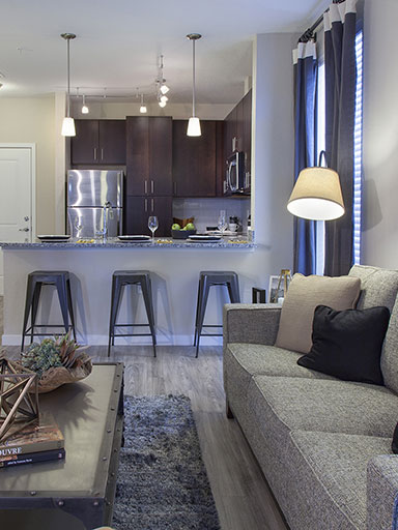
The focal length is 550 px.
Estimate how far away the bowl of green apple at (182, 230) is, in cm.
562.1
